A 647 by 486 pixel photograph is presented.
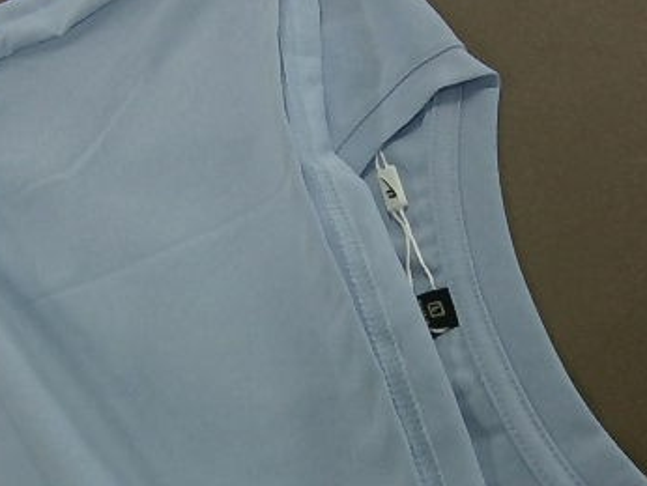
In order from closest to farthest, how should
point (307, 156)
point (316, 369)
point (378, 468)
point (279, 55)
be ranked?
1. point (378, 468)
2. point (316, 369)
3. point (307, 156)
4. point (279, 55)

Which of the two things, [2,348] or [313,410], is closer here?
[313,410]

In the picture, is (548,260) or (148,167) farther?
(148,167)

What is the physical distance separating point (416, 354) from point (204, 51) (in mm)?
187

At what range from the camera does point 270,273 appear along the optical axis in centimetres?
33.7

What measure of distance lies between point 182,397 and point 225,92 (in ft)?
0.454

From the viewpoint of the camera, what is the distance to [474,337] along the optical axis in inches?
11.52

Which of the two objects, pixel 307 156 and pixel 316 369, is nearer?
pixel 316 369

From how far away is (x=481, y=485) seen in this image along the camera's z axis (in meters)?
0.271

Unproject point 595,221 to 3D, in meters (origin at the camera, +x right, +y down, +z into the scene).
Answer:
(0.091, -0.007, 0.291)

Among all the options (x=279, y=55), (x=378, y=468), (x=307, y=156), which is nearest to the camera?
(x=378, y=468)

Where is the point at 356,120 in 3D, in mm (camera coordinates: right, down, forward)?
(13, -49, 351)

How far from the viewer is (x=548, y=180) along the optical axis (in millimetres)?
304

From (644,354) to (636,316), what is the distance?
0.012 meters

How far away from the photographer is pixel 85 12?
1.487 ft

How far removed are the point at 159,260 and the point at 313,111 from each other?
0.090m

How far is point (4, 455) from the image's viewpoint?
36.0 centimetres

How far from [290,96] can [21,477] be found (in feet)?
0.638

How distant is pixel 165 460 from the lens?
12.79 inches

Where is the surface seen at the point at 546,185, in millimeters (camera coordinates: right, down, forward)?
(78, -20, 303)

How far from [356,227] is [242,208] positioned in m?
0.058

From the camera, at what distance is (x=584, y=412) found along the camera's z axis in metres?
0.268

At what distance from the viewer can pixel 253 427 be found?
1.032ft
